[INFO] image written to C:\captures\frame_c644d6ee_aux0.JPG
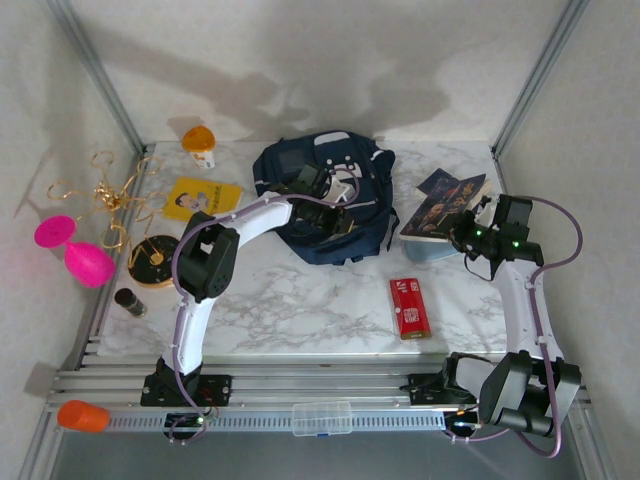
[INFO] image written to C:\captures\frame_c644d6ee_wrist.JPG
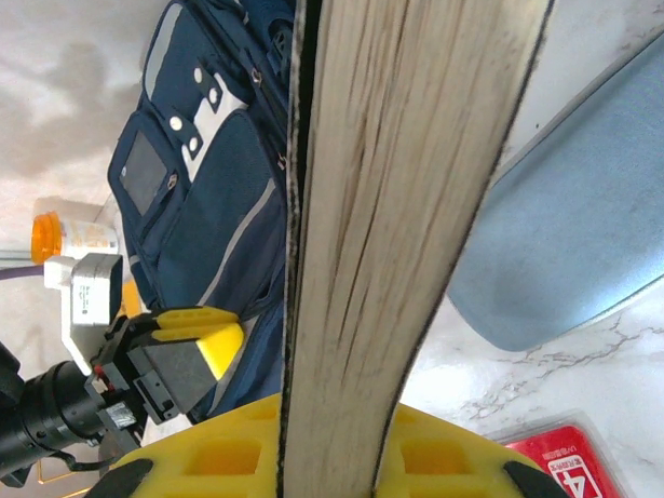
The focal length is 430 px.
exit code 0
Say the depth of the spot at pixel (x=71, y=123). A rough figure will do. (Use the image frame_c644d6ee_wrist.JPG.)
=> ~58 cm
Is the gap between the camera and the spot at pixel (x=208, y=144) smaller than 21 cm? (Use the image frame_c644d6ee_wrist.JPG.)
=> no
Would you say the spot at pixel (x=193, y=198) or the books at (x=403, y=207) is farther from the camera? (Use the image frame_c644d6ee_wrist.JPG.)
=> the spot at pixel (x=193, y=198)
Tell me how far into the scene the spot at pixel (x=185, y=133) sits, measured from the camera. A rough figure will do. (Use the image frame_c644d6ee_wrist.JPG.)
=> ~43 cm
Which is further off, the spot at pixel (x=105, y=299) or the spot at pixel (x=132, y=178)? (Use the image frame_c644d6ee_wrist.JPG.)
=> the spot at pixel (x=132, y=178)
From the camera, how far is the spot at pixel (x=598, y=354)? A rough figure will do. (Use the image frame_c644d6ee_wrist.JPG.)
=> ~22 cm
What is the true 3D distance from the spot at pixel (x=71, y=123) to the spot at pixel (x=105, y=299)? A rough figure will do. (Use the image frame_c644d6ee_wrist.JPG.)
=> ~43 cm
